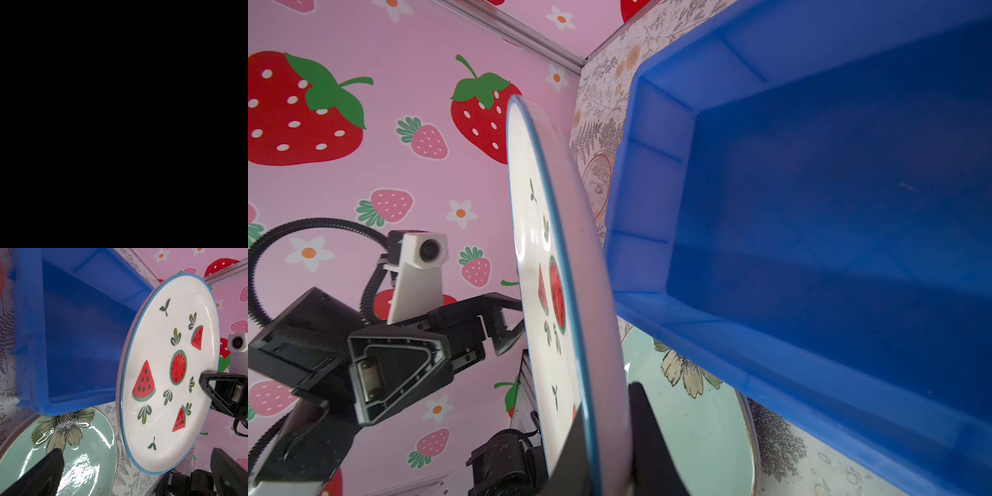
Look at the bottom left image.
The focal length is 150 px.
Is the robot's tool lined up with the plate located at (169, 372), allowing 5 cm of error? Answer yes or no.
yes

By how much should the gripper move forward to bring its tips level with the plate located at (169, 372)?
Around 9.1 cm to go.

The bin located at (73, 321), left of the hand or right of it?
Pretty sure it's left.

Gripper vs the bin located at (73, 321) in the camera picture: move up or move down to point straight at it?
It's up.

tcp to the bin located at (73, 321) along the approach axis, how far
Roughly 23.5 cm ahead of the tips.

